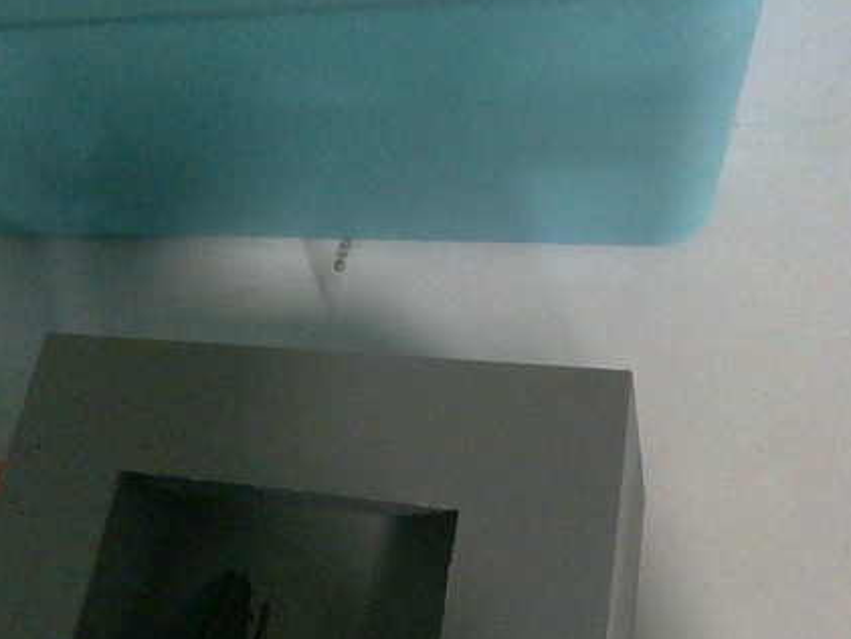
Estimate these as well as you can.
Move the end effector until it points at the box near (443, 69) — how far in each direction, sideways and vertical?
=> Left 1.4 centimetres and up 5.1 centimetres.
Would a 10 centimetres advance of the TCP along its approach vector fall short of the box near (443, 69)? Reply YES or NO.
=> NO.
